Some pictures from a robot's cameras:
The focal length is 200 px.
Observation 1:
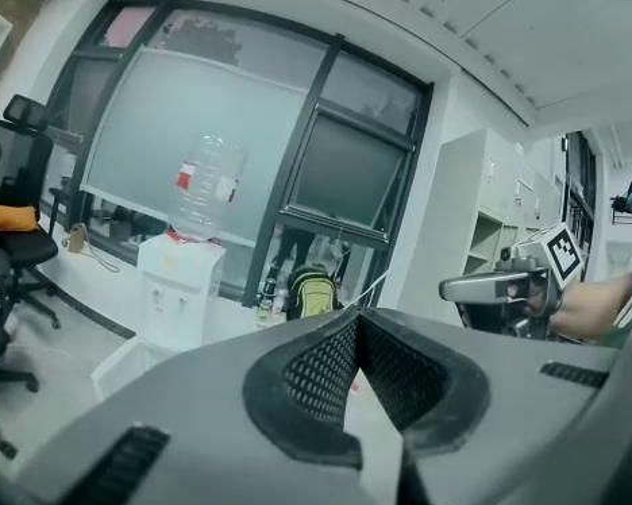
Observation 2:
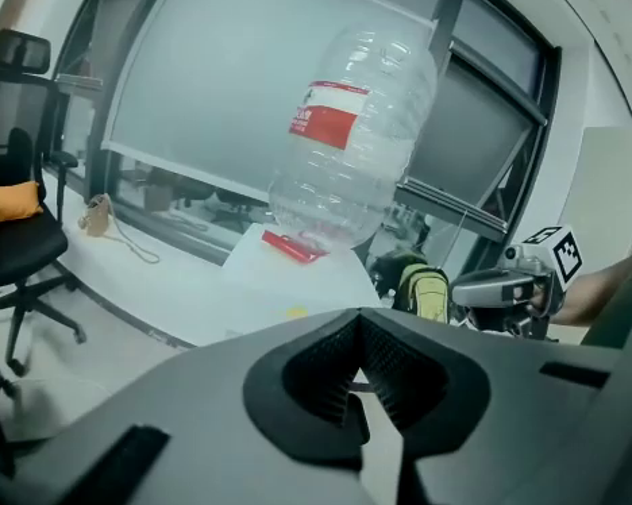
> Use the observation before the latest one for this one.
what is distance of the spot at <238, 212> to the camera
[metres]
about 1.419 m
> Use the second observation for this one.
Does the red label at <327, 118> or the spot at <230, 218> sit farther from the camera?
the spot at <230, 218>
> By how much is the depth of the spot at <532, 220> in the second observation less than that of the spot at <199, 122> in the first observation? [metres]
0.448 m
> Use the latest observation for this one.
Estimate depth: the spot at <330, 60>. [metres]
about 0.254 m
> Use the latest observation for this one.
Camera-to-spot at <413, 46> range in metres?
about 0.210 m
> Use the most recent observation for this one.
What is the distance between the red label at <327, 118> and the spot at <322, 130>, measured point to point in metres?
about 0.021 m
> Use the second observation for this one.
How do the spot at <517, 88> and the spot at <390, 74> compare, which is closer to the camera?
the spot at <390, 74>
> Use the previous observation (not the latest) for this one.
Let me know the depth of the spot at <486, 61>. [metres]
about 0.869 m
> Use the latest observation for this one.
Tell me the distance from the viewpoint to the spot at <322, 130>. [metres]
about 0.278 m
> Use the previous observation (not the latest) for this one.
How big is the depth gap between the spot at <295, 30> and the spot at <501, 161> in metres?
about 0.330 m
